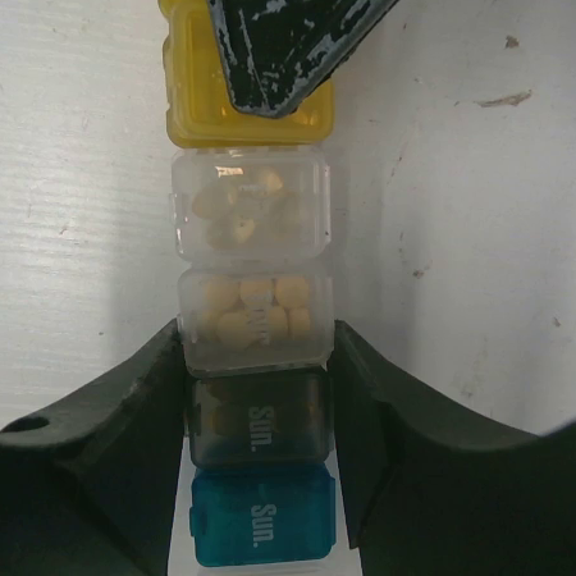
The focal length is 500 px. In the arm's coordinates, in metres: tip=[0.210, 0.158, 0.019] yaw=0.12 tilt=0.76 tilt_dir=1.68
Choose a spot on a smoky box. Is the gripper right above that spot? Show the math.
Smoky box: at (257, 425)
Spot straight below the gripper: (260, 331)
Error right in the picture: about 0.000 m
Error up in the picture: about -0.020 m
Picture right, in the arm's axes = (cos(yaw), sin(yaw)) = (cos(0.12), sin(0.12)) = (0.993, 0.120)
Picture up, in the arm's axes = (-sin(yaw), cos(yaw)) = (-0.120, 0.993)
Move = error right * picture right + error up * picture up = 0.000 * (0.993, 0.120) + (-0.020) * (-0.120, 0.993) = (0.002, -0.020) m
New position = tip + move = (0.210, 0.158) + (0.002, -0.020) = (0.212, 0.138) m
Length of the move = sqrt(0.002^2 + (-0.020)^2) = 0.02010 m
Lined up (within 0.02 m)? 0.02010 >= 0.02, so no
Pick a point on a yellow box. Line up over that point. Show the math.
Yellow box: at (190, 113)
Spot straight below the gripper: (260, 331)
Error right in the picture: about -0.017 m
Error up in the picture: about 0.058 m
Picture right, in the arm's axes = (cos(yaw), sin(yaw)) = (cos(0.12), sin(0.12)) = (0.993, 0.120)
Picture up, in the arm's axes = (-sin(yaw), cos(yaw)) = (-0.120, 0.993)
Move = error right * picture right + error up * picture up = -0.017 * (0.993, 0.120) + 0.058 * (-0.120, 0.993) = (-0.024, 0.056) m
New position = tip + move = (0.210, 0.158) + (-0.024, 0.056) = (0.186, 0.214) m
Length of the move = sqrt((-0.024)^2 + 0.056^2) = 0.061 m
Lined up to begin with (within 0.02 m)? 0.061 >= 0.02, so no
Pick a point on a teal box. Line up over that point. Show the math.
Teal box: at (264, 525)
Spot straight below the gripper: (260, 331)
Error right in the picture: about 0.001 m
Error up in the picture: about -0.048 m
Picture right, in the arm's axes = (cos(yaw), sin(yaw)) = (cos(0.12), sin(0.12)) = (0.993, 0.120)
Picture up, in the arm's axes = (-sin(yaw), cos(yaw)) = (-0.120, 0.993)
Move = error right * picture right + error up * picture up = 0.001 * (0.993, 0.120) + (-0.048) * (-0.120, 0.993) = (0.007, -0.048) m
New position = tip + move = (0.210, 0.158) + (0.007, -0.048) = (0.217, 0.110) m
Length of the move = sqrt(0.007^2 + (-0.048)^2) = 0.049 m
Lined up to begin with (within 0.02 m)? 0.049 >= 0.02, so no
